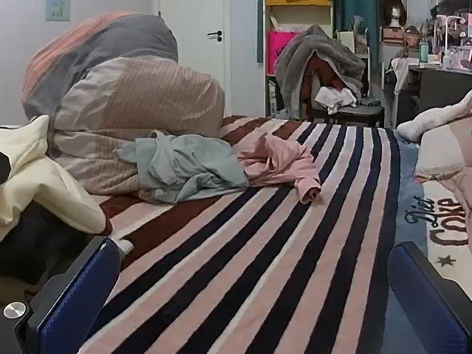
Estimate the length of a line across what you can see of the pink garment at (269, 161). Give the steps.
True size: about 23.3 cm
Edges: (240, 152), (319, 178)
Size in pixels = sqrt((319 - 240)^2 + (178 - 152)^2) = 83 px
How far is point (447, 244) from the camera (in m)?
0.547
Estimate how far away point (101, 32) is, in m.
0.917
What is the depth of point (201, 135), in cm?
94.7
